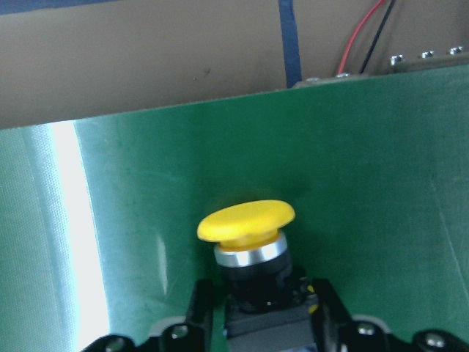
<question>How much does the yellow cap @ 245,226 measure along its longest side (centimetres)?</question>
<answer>~4.1 centimetres.</answer>
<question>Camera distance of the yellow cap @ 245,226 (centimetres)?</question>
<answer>~13.3 centimetres.</answer>
